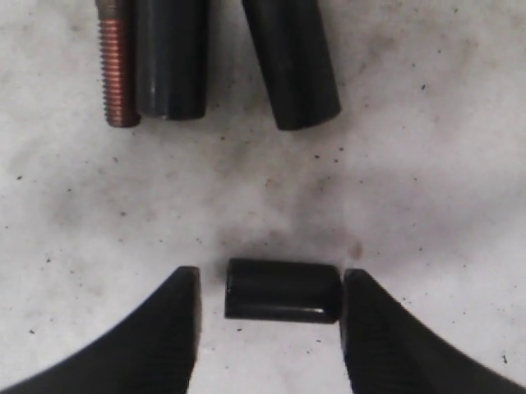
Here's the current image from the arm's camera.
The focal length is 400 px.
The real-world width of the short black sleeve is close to 18 mm.
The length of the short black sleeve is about 35 mm.
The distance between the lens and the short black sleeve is 119 mm.
